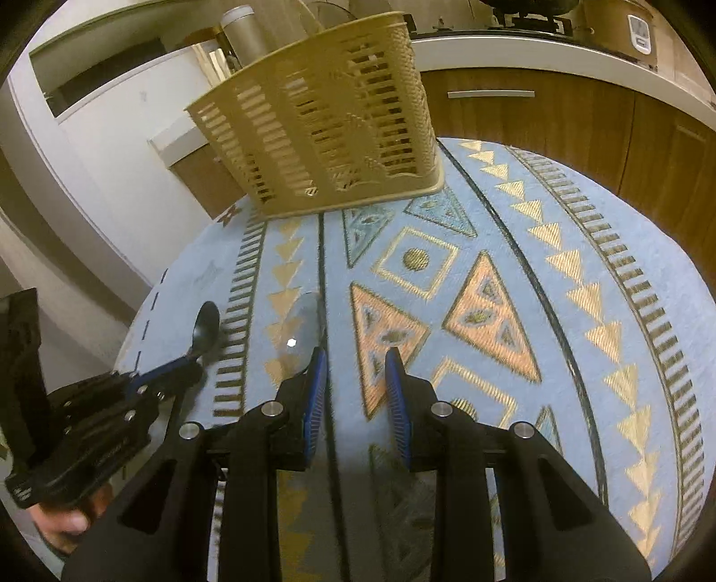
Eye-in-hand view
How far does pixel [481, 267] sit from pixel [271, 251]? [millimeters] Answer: 173 mm
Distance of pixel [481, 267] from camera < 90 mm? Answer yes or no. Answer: no
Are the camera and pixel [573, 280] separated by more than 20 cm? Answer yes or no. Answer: no
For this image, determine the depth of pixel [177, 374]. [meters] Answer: 0.151 m
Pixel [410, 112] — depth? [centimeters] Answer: 15.4 cm
